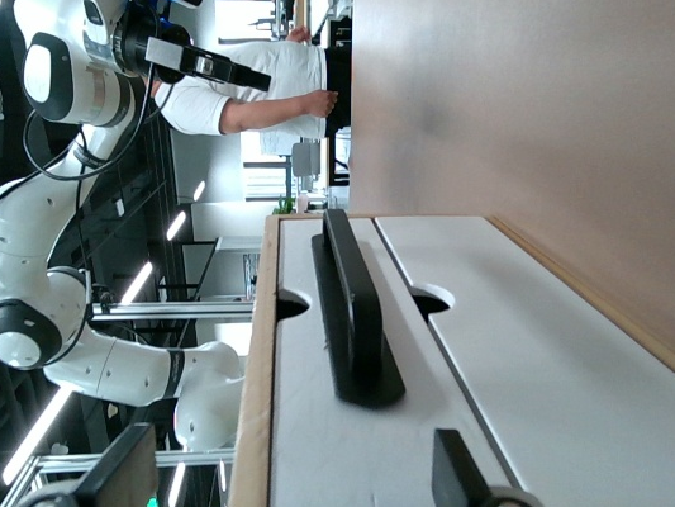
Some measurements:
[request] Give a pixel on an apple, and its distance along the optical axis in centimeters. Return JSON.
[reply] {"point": null, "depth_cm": null}
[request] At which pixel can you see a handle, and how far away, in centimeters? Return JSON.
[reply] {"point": [352, 311], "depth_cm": 20.7}
